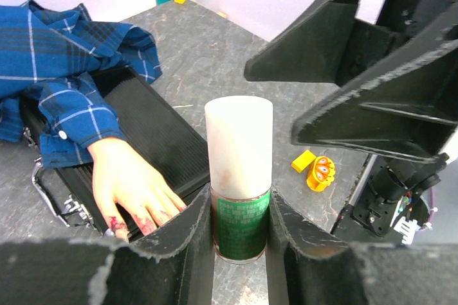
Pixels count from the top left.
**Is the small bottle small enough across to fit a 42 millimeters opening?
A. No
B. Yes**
B

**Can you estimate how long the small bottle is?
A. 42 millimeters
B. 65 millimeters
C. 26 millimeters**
B

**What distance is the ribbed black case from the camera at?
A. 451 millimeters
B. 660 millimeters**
A

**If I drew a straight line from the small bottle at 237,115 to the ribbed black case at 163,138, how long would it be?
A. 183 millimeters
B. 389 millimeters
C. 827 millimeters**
B

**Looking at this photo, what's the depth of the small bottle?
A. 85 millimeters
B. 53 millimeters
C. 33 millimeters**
A

